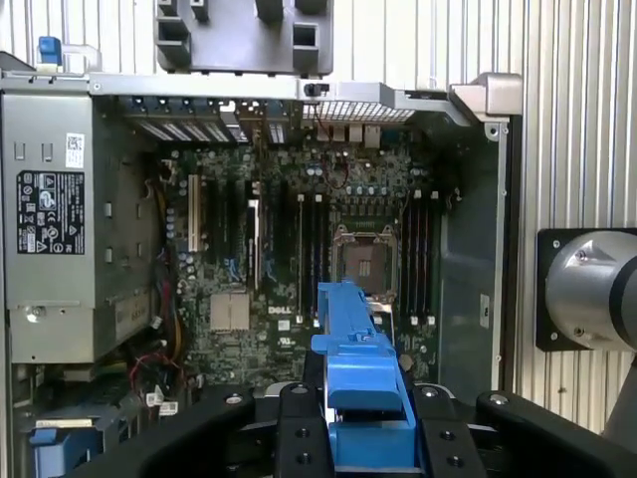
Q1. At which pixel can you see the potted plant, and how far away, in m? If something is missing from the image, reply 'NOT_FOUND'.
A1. NOT_FOUND

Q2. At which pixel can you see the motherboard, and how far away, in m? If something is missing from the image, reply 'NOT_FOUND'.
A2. (298,248), 0.467 m

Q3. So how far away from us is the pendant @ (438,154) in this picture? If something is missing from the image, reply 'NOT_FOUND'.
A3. NOT_FOUND

